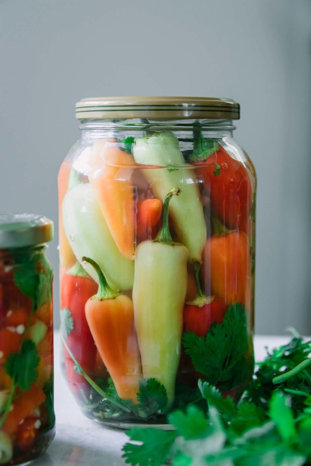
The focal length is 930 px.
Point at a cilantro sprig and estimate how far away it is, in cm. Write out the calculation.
Position in the image: (224, 353)
Endpoints: (211, 383), (238, 303)
Apparent size = sqrt((238 - 211)^2 + (383 - 303)^2) = 84 px
Physical size: about 4.9 cm
Depth = focal length * physical size / apparent size = 930 * 4.9 / 84 = 54.2 cm
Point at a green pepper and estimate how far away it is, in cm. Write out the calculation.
Position in the image: (161, 303)
Endpoints: (168, 405), (172, 189)
Apparent size = sqrt((172 - 168)^2 + (405 - 189)^2) = 216 px
Physical size: about 12.3 cm
Depth = focal length * physical size / apparent size = 930 * 12.3 / 216 = 53.0 cm
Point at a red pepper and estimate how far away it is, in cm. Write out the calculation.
Position in the image: (81, 329)
Endpoints: (77, 262), (79, 395)
Apparent size = sqrt((79 - 77)^2 + (395 - 262)^2) = 133 px
Physical size: about 8.0 cm
Depth = focal length * physical size / apparent size = 930 * 8.0 / 133 = 55.9 cm
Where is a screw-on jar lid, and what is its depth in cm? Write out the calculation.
Position in the image: (157, 108)
Endpoints: (75, 108), (239, 108)
Apparent size = 239 - 75 = 164 px
Physical size: about 9.3 cm
Depth = focal length * physical size / apparent size = 930 * 9.3 / 164 = 52.7 cm
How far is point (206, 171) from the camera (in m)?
0.538
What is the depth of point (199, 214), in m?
0.535
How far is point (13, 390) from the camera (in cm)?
49.4
